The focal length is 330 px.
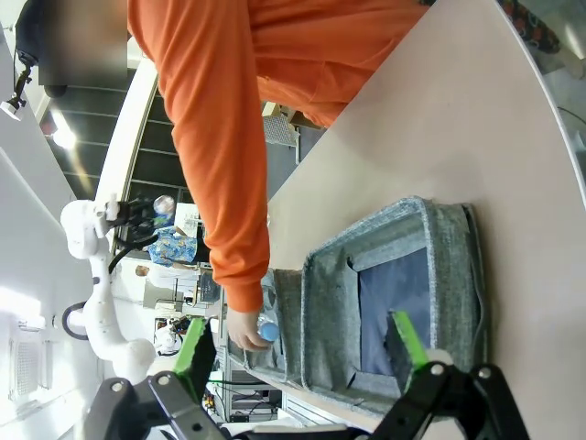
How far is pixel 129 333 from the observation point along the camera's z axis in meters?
5.090

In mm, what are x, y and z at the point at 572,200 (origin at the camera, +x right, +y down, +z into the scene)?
(239, -21, 207)

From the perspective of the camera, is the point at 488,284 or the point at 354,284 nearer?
the point at 488,284

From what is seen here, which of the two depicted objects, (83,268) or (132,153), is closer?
(83,268)

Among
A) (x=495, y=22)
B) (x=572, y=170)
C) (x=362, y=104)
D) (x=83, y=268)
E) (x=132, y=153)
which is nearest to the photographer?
(x=572, y=170)

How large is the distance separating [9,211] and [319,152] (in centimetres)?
260.8

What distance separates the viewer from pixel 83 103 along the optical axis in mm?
5376

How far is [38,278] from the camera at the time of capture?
8.315ft

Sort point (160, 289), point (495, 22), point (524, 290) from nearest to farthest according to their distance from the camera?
point (524, 290) < point (495, 22) < point (160, 289)

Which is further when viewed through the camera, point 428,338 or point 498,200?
point 428,338

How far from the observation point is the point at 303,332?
0.492 metres

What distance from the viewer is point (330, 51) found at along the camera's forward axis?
1.723 ft

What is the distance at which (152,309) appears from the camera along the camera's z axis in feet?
17.183

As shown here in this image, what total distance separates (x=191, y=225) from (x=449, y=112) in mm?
5197

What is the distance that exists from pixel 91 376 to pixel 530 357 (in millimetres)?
5605

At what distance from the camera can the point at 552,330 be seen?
0.685 feet

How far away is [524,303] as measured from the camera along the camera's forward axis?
244 millimetres

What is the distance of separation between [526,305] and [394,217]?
0.554 feet

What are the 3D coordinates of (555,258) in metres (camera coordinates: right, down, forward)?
(0.228, 0.029, 0.219)

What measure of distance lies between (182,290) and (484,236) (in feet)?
15.849

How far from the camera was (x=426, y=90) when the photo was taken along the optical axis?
40.8 centimetres

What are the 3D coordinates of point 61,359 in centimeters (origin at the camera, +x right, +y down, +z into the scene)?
(-274.6, 159.6, 298.5)

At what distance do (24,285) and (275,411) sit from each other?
246.9 centimetres
